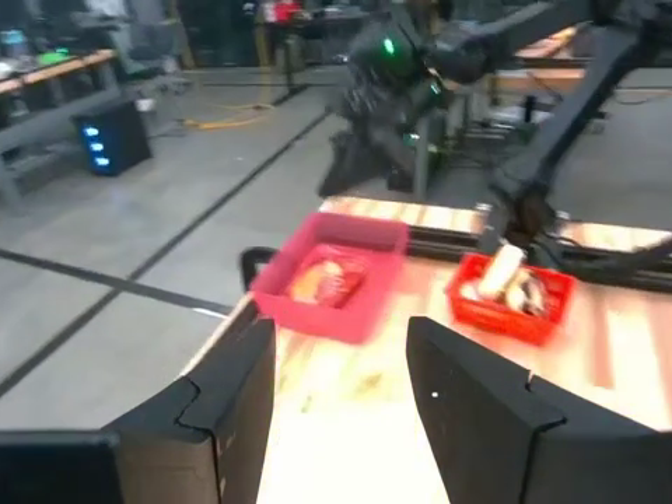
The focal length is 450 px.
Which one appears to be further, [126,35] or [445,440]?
[126,35]

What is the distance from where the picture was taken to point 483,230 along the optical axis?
0.873 metres

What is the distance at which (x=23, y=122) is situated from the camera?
3.294 meters

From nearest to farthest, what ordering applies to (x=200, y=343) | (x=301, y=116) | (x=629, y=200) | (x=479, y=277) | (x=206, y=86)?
(x=479, y=277) < (x=200, y=343) < (x=629, y=200) < (x=301, y=116) < (x=206, y=86)

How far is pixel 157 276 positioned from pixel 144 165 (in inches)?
73.42

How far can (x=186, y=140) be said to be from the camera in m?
4.415

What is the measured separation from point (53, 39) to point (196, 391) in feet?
15.212

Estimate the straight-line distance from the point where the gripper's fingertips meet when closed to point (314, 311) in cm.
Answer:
55.7

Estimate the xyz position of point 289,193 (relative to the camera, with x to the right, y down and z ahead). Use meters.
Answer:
(-0.338, -0.410, 3.204)

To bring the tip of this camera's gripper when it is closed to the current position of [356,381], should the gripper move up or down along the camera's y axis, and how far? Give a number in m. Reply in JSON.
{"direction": "down", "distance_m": 0.155}

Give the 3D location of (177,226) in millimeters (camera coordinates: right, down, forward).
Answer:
(-1061, -172, 2952)

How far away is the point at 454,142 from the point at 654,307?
105.93 inches

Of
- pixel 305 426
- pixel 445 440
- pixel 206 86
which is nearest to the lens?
pixel 445 440

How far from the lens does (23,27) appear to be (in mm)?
3446

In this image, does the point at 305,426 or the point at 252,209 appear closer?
the point at 305,426

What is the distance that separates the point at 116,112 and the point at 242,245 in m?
1.988

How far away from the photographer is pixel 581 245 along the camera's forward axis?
2.627 ft

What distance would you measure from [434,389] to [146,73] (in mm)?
6158

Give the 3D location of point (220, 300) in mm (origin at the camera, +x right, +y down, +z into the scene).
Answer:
(-584, 243, 2247)

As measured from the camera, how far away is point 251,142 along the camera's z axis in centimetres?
420.1

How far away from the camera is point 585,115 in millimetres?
676

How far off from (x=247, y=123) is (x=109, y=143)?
1.453 m

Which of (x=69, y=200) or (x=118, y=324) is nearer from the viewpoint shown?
(x=118, y=324)

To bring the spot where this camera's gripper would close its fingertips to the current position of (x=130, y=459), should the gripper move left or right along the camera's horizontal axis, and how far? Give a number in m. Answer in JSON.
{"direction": "left", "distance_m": 0.018}

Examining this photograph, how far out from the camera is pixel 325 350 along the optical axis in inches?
26.28

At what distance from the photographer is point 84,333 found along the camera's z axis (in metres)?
2.110

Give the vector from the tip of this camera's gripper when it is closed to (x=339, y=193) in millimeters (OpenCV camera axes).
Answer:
(1, -98, 500)
